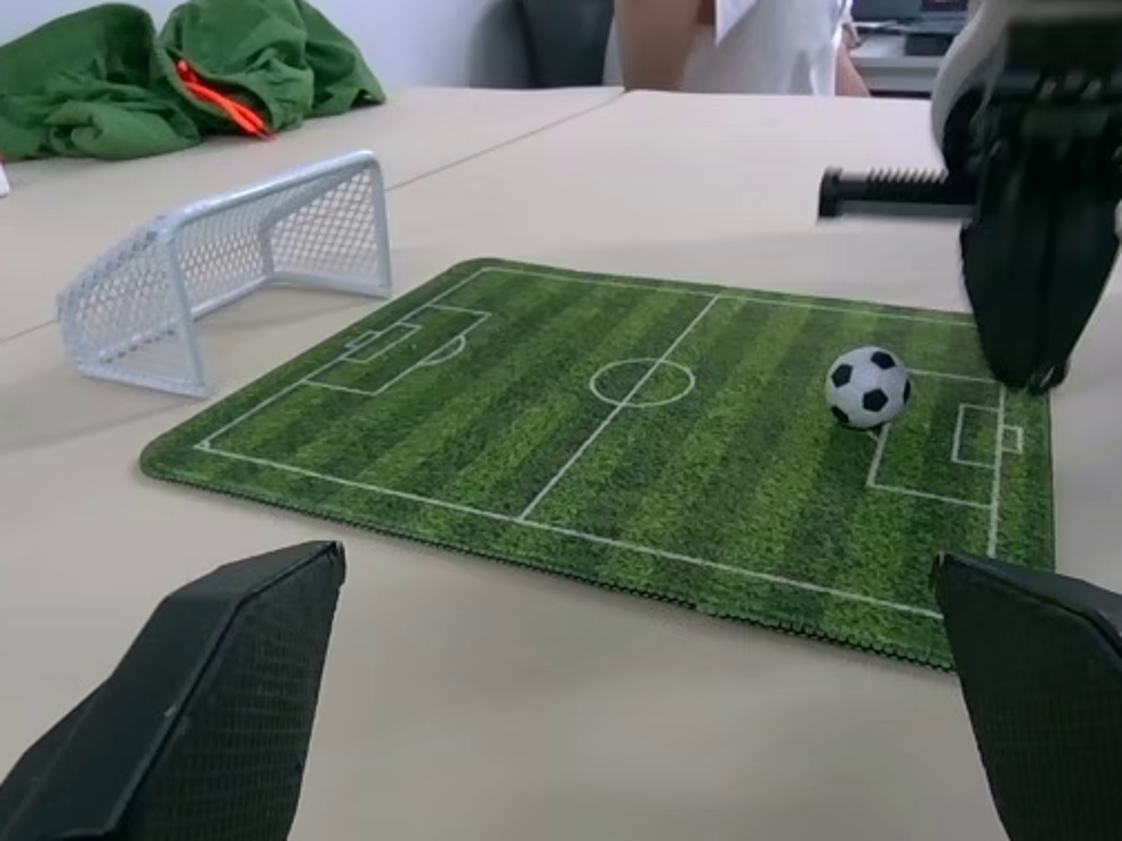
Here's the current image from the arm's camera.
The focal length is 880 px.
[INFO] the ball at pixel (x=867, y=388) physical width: 2.4 centimeters.
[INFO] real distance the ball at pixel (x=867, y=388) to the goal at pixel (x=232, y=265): 27.6 centimeters.
